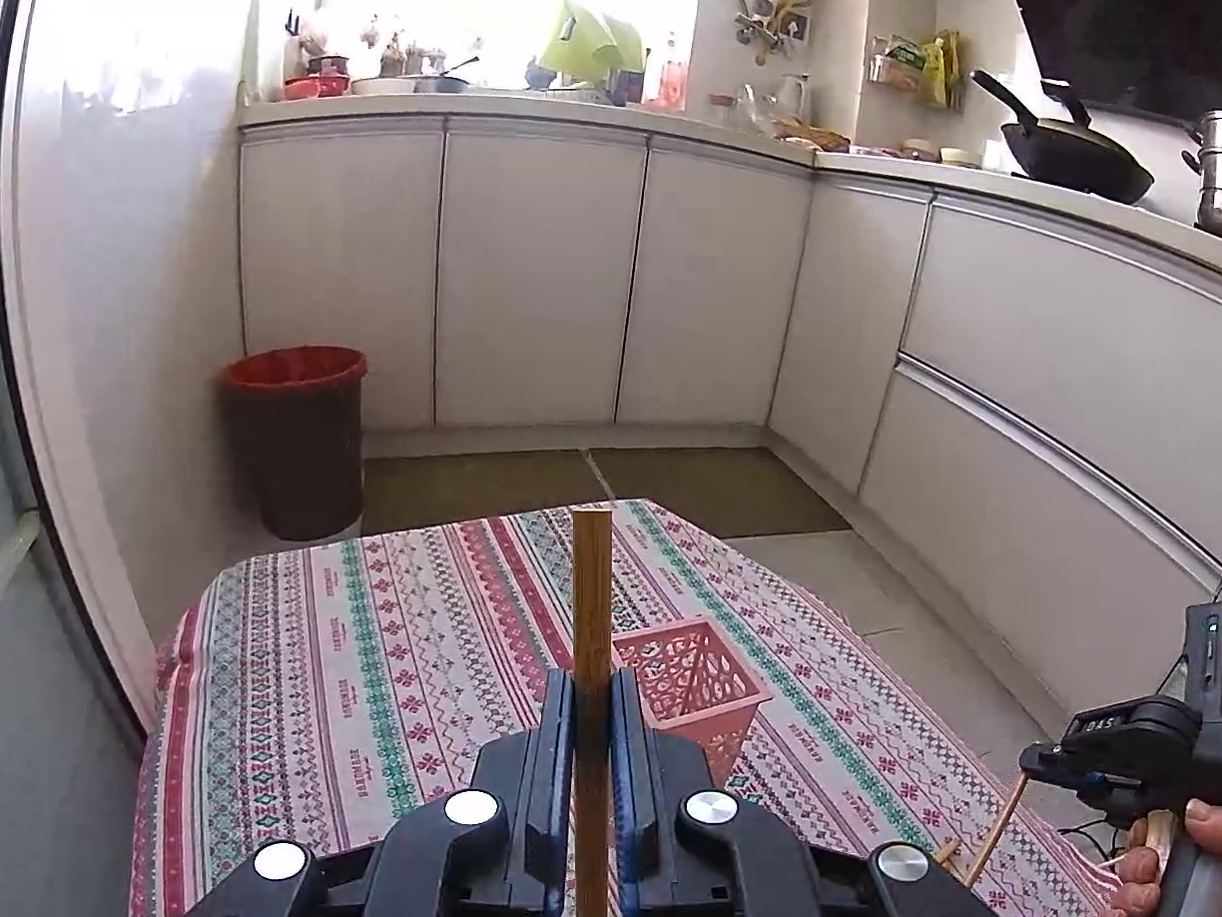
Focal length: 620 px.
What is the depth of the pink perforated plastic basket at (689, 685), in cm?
38.4
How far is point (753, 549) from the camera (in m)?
1.151
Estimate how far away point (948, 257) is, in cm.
85.2
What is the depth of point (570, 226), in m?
1.106
